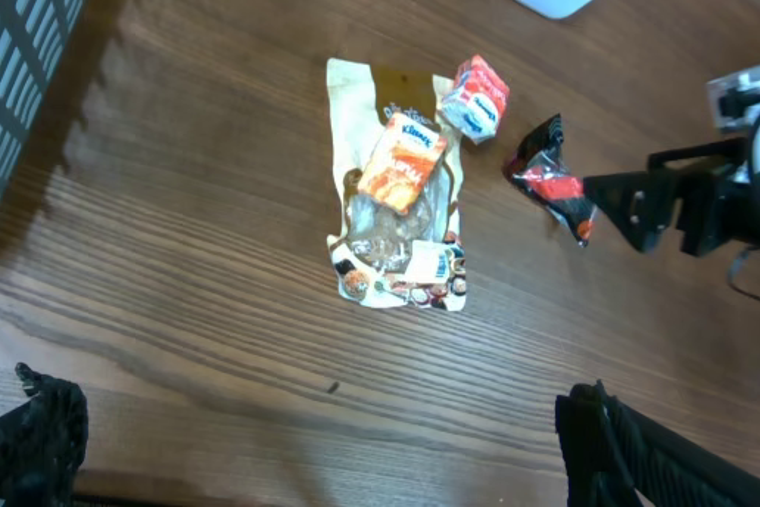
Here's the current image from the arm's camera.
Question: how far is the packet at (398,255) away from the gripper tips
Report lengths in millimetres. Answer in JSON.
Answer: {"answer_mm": 346}

